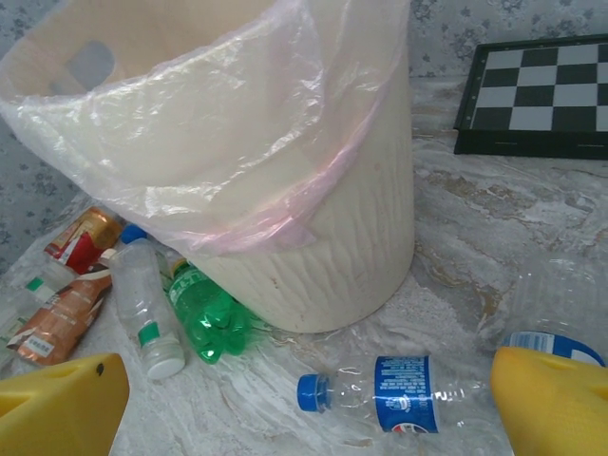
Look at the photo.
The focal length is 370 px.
(1) Identify the one closer to the camera: the orange-brown bottle @ (62, 318) or point (197, 332).
Solution: Point (197, 332) is the nearer one.
(2) Between point (197, 332) and the orange-brown bottle @ (62, 318), how far is it?
Solution: Straight line: 20.3cm.
(3) Quick one: how much further out is point (482, 218) than point (117, 161)?
Solution: Just about 23.9cm.
(4) So which is further, the green bottle @ (204, 313) or point (241, 203)?
Solution: That's the green bottle @ (204, 313).
(5) Report the depth value at point (93, 67).
Solution: Depth: 30.5cm.
(6) what depth is point (214, 437) at
Solution: Depth: 34.9cm.
